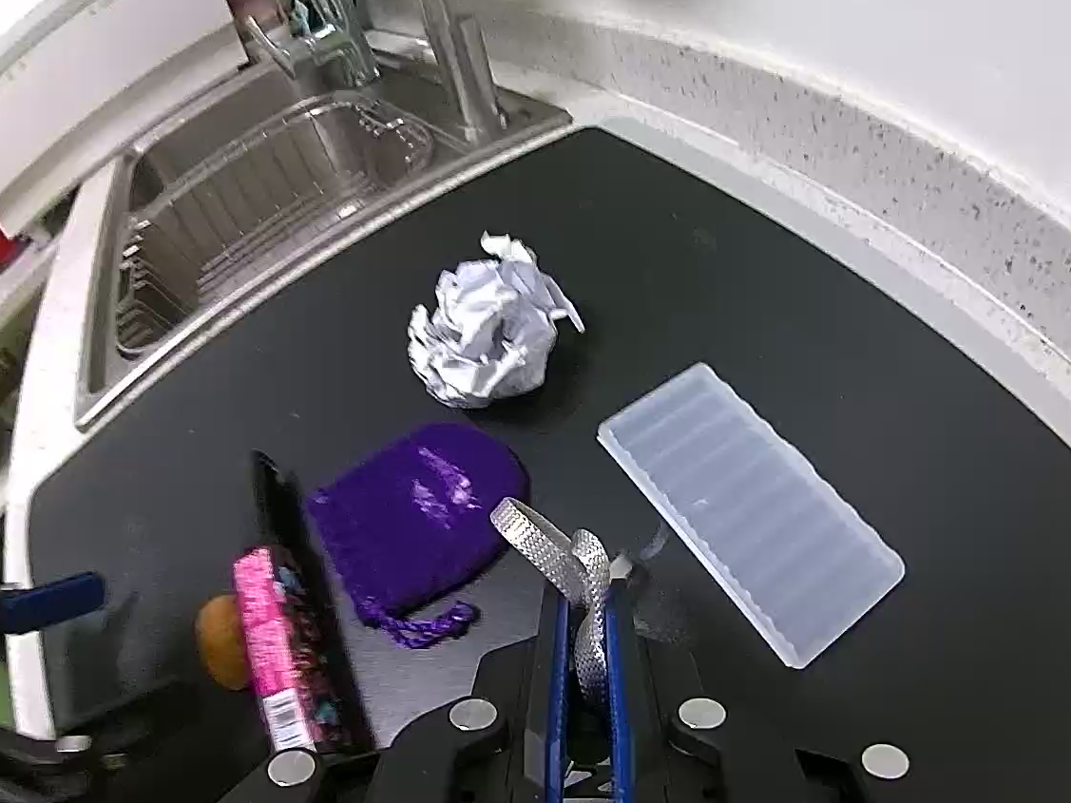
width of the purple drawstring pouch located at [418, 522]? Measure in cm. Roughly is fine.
8 cm.
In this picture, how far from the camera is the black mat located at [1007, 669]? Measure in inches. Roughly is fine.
6 in.
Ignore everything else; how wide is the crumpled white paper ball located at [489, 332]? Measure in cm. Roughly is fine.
6 cm.
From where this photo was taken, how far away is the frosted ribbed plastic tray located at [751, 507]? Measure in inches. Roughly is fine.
7 in.
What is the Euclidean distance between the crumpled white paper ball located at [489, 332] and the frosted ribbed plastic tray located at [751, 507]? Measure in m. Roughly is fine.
0.11 m.
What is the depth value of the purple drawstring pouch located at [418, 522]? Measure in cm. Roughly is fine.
20 cm.
